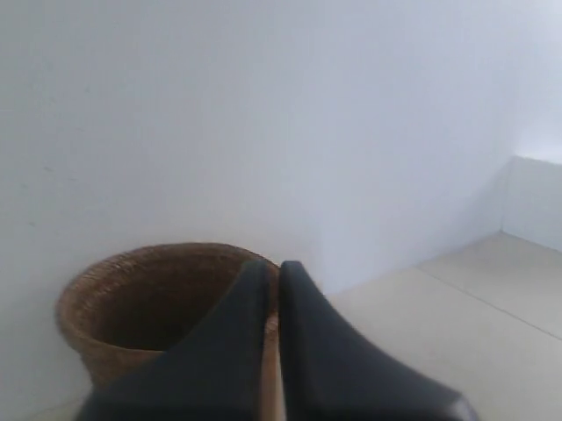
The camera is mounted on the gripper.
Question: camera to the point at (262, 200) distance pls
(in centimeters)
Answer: About 69.6 cm.

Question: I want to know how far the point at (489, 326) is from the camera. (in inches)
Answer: About 30.5 in.

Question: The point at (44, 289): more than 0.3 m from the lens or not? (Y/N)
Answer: Y.

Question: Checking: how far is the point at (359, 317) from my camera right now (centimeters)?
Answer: About 79.3 cm.

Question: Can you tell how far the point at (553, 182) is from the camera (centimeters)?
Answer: About 104.2 cm.

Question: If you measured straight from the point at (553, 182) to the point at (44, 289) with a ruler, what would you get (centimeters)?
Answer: About 108.0 cm.

